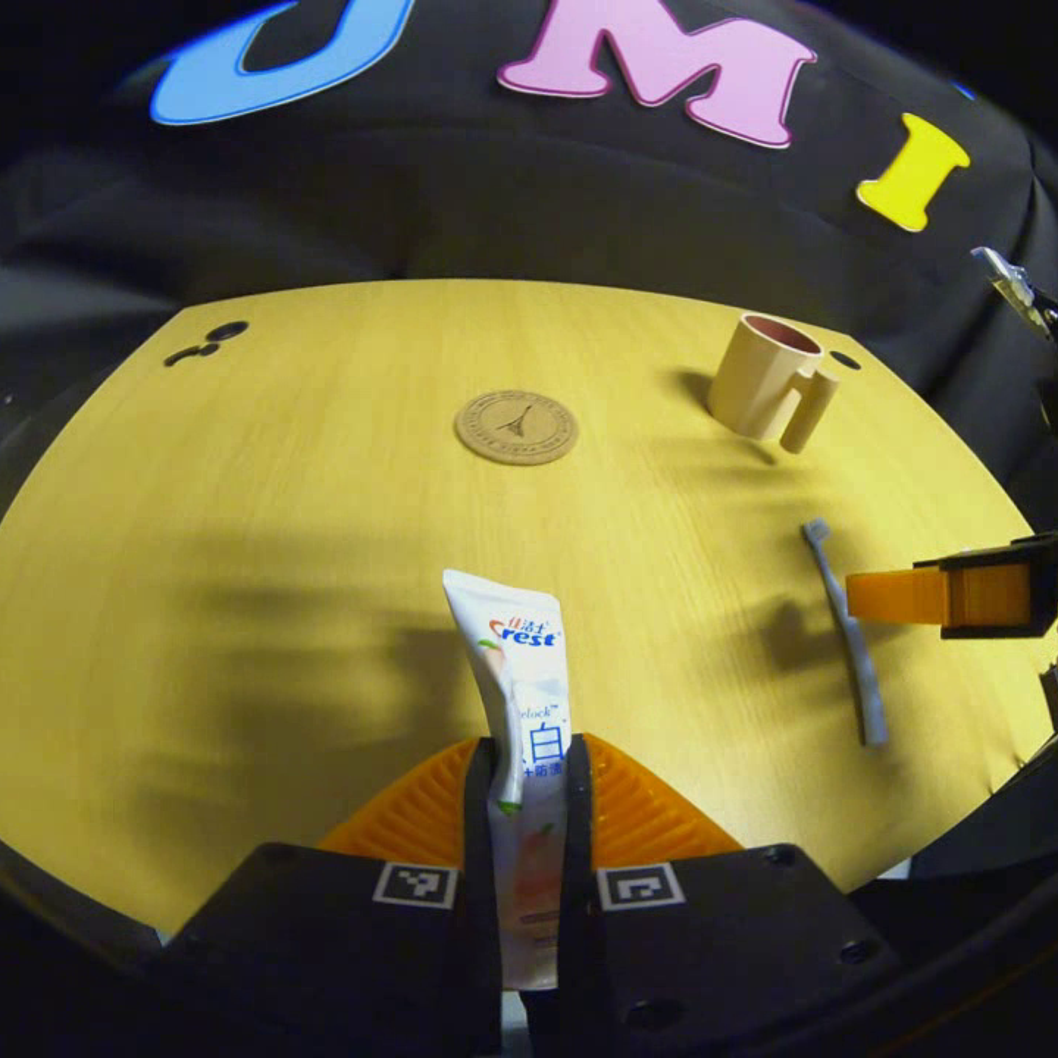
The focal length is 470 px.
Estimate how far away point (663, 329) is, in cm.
49.3
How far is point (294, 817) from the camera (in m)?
0.156
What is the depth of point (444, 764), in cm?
11.0
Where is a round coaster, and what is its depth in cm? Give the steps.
Pixel: (516, 426)
Edges: (454, 427), (576, 427)
Apparent size = 576 - 454 = 122 px
Actual size ≈ 9.1 cm
Distance from the camera = focal length × actual size / apparent size = 470 × 9.1 / 122 = 35.1 cm
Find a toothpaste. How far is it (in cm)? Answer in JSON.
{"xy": [523, 691], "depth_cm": 12.6}
